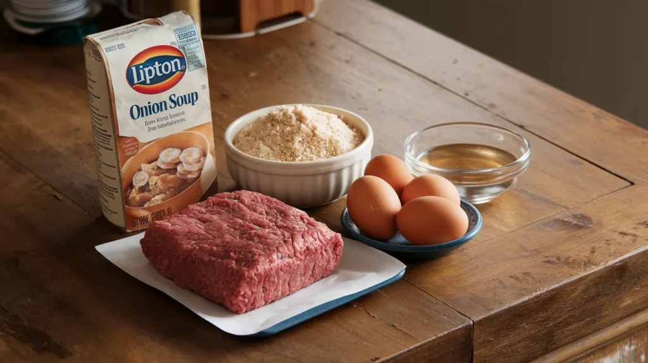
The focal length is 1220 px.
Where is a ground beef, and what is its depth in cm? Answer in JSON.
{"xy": [241, 248], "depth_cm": 99.8}
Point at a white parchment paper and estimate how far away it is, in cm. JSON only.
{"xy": [267, 315], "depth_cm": 98.5}
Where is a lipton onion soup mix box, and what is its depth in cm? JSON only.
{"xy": [150, 118], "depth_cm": 108.1}
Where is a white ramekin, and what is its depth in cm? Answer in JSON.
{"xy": [299, 174], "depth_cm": 112.4}
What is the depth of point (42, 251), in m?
1.095
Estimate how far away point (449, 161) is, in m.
1.222
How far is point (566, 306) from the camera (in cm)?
105.7
